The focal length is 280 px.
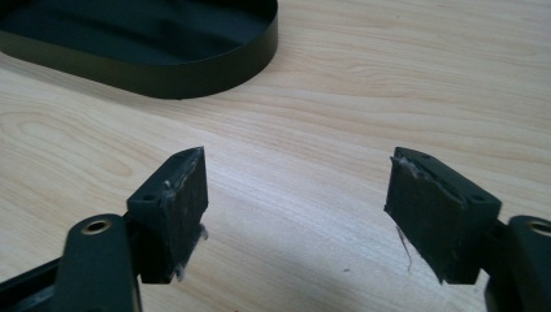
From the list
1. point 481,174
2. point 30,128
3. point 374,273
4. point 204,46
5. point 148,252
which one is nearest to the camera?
point 148,252

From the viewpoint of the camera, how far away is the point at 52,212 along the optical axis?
0.515ft

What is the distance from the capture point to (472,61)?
0.232 metres

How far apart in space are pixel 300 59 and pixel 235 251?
0.168m

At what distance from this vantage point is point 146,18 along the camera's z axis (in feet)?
0.935

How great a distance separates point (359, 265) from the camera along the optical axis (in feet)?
0.446

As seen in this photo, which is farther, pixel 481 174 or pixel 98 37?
pixel 98 37

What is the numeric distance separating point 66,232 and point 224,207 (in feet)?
0.276

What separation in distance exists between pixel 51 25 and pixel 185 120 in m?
0.210

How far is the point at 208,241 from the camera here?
0.145 meters

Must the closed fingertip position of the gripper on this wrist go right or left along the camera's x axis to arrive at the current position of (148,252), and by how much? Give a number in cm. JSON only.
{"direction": "left", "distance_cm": 4.0}

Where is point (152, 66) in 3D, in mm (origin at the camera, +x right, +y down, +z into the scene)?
(-82, -60, 190)

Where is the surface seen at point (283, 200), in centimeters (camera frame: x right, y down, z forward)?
(0.5, 2.5, 15.8)

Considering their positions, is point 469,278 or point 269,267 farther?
point 269,267

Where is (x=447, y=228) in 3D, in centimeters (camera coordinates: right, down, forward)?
(4.4, 1.9, 7.2)

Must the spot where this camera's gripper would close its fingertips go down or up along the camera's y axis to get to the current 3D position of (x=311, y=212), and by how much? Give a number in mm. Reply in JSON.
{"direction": "down", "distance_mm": 24}

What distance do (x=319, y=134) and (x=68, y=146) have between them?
0.167 meters

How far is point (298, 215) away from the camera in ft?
0.501

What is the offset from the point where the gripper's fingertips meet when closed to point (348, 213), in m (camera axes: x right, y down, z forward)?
(0.031, 0.025, 0.040)

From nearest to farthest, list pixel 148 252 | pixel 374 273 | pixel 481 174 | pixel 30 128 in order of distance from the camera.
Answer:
pixel 148 252 → pixel 374 273 → pixel 481 174 → pixel 30 128

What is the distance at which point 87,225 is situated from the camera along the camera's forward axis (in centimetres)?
6.4

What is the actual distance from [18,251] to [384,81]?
25.3 centimetres

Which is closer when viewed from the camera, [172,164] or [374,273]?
[172,164]

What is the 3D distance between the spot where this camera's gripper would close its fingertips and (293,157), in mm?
64

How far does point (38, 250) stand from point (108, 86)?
0.131 meters

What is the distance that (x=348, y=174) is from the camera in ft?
0.550

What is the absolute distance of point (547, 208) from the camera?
0.498ft
